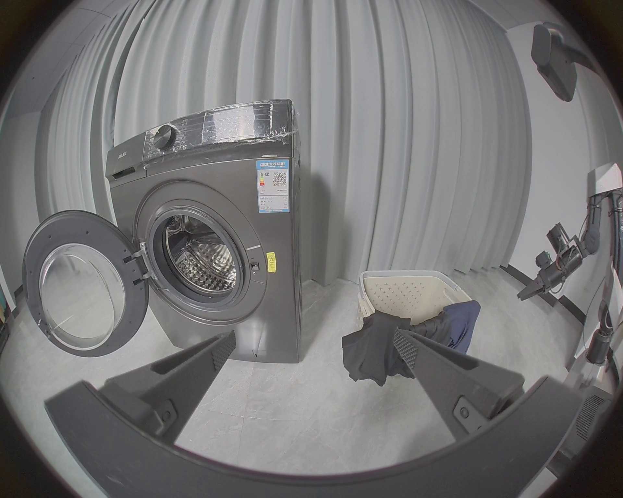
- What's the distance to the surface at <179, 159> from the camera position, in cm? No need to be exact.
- 29 centimeters
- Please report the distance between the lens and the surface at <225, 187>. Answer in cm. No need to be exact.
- 33 centimeters
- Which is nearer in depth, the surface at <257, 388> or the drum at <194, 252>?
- The surface at <257, 388>
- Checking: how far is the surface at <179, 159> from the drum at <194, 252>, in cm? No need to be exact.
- 53 centimeters
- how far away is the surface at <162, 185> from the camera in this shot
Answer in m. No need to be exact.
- 0.32 meters
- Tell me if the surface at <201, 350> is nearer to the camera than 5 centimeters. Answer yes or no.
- No
